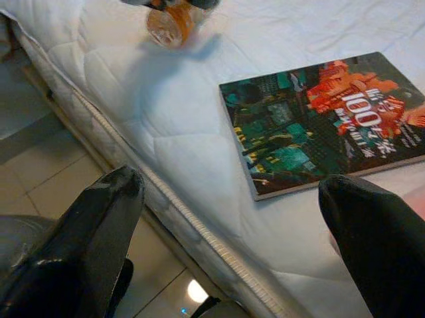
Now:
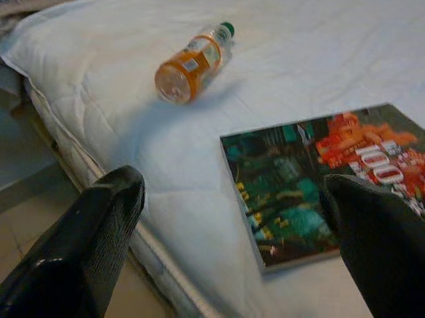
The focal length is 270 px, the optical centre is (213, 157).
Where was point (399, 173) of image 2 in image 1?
[377, 118]
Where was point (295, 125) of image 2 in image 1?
[289, 73]
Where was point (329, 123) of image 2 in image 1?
[320, 71]
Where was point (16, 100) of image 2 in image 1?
[6, 47]
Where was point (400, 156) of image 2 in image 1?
[380, 103]
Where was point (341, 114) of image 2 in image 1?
[333, 63]
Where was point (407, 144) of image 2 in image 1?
[388, 92]
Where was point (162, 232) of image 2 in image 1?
[168, 171]
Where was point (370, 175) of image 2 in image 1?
[353, 120]
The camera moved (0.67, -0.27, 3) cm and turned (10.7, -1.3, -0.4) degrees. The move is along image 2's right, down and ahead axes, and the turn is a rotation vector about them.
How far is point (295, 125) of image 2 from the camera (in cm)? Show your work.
Same point in image 1: (289, 73)
Lens distortion: small
Without the rotation = (289, 73) rotated by (-10.7, 1.3, 0.4) degrees = (293, 126)
Parallax in x = 293 - 295 = -2 px, too small to triangulate
Depth: about 29.4 cm
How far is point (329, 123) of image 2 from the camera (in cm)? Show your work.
Same point in image 1: (320, 71)
Lens distortion: small
Without the rotation = (320, 71) rotated by (-10.7, 1.3, 0.4) degrees = (323, 124)
Parallax in x = 323 - 329 = -6 px, too small to triangulate
Depth: about 29.2 cm
